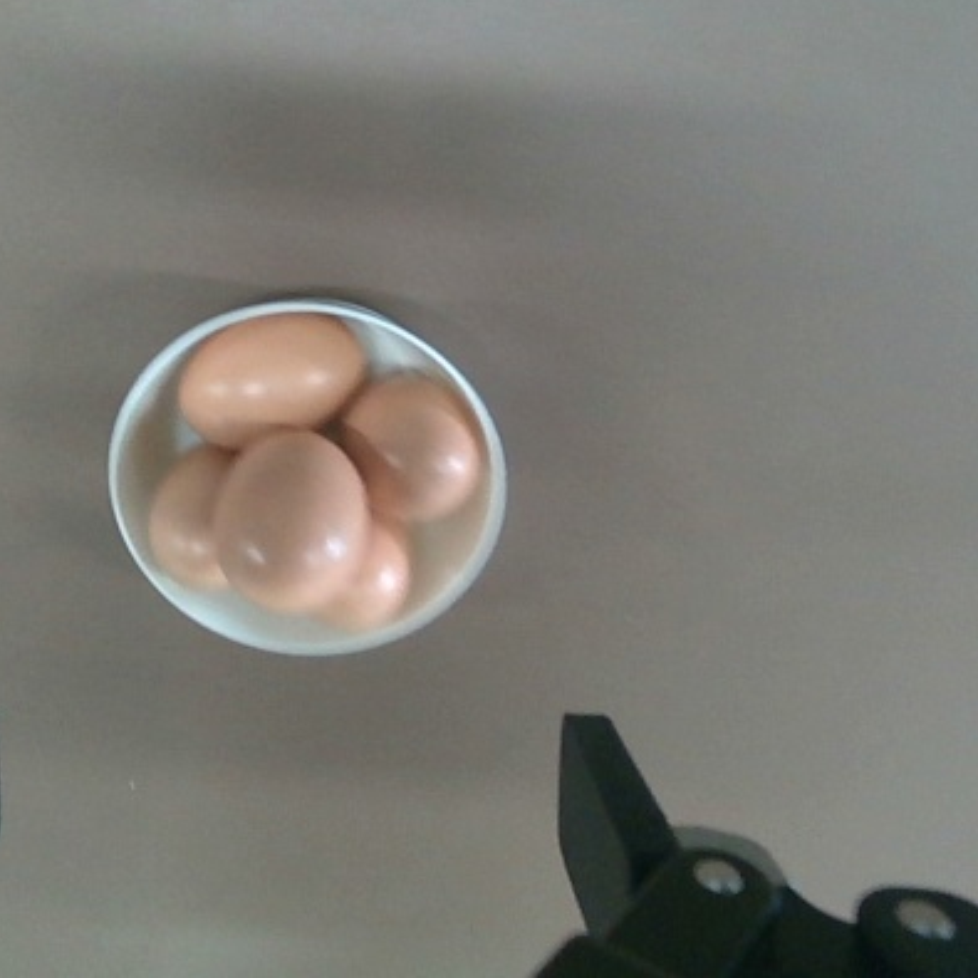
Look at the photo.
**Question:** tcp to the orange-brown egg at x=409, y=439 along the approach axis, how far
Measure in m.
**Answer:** Approximately 0.125 metres.

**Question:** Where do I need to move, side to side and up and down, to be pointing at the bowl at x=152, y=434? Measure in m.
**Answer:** 0.051 metres to the left, 0.029 metres up.

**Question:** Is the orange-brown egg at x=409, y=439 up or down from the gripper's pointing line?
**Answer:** Up.

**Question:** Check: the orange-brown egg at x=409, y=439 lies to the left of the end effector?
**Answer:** Nope.

